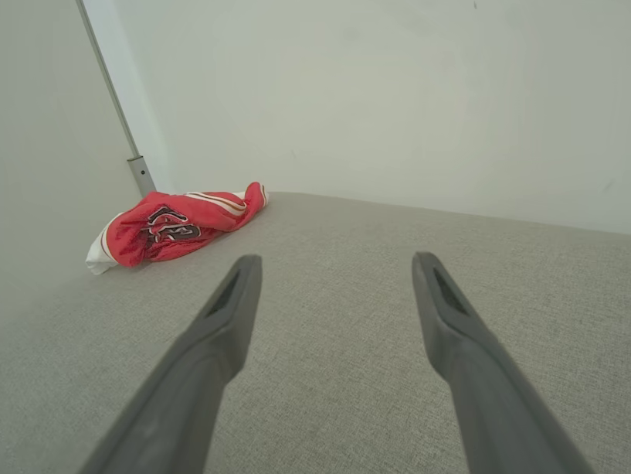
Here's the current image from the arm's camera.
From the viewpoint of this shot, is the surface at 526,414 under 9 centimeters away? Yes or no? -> yes
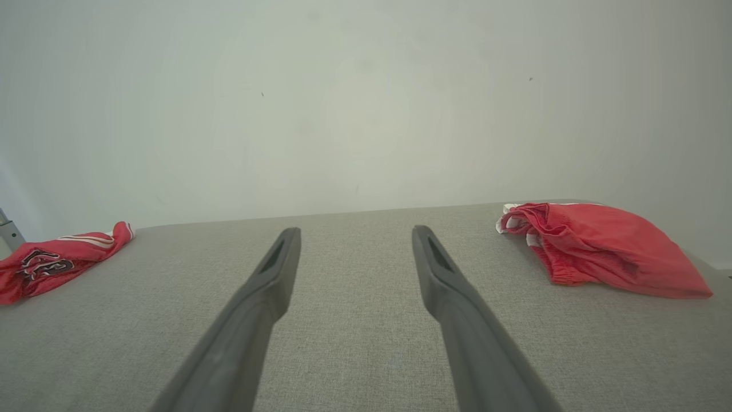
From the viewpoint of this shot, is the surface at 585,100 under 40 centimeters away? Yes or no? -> no
